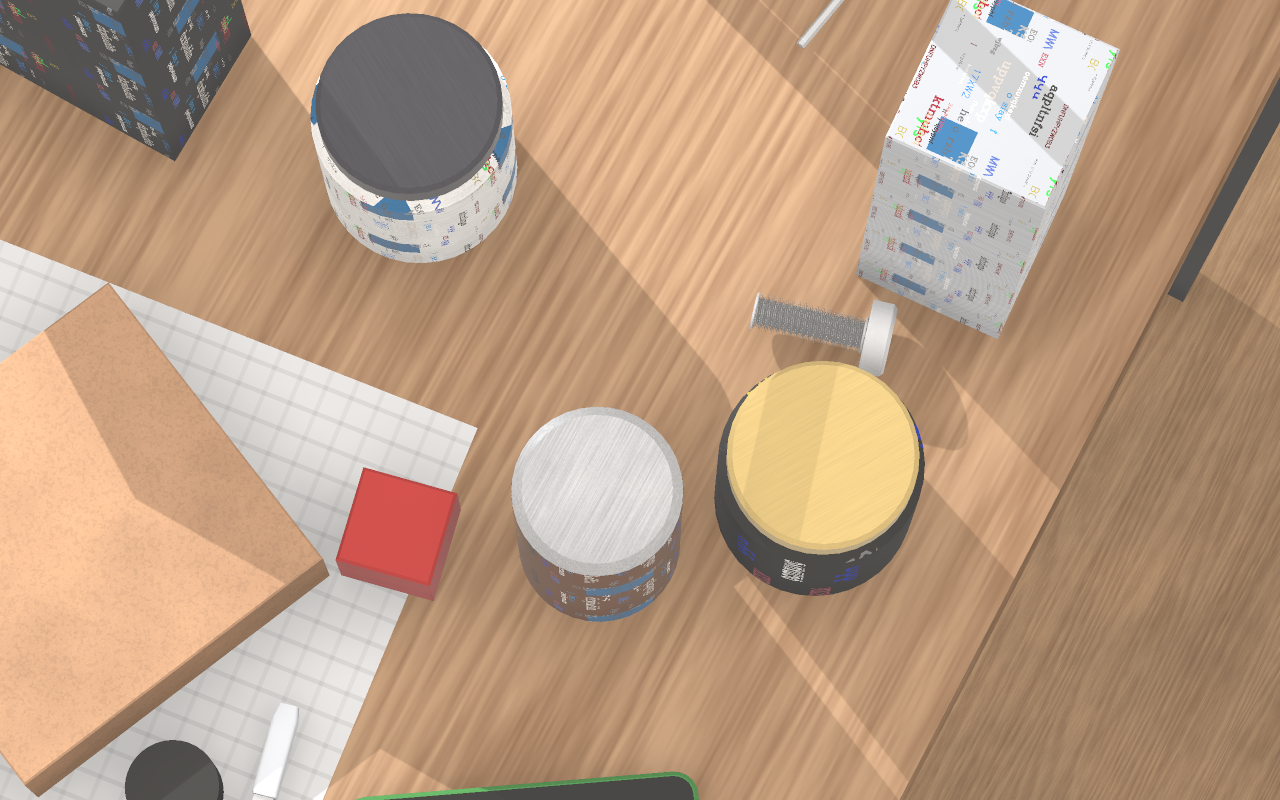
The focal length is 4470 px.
**Question:** Find the depth of the block at <398, 534>. Measure in meters. Use a full sentence.
**Answer:** Measured from the camera, the block at <398, 534> is 1.79m away.

**Question:** Is distance camera to the jar at <415, 138> smaller than 4m?
**Answer:** yes

**Question:** Camera-to-can at <598, 513> range? Measure in meters. Use a full sentence.
**Answer:** The can at <598, 513> appears at a camera distance of 1.71m.

**Question:** So how far away from us is pixel <35, 222> in this picture? Measure in meters. Use a full sentence.
**Answer:** Along the camera's viewing axis, pixel <35, 222> is 1.86m out.

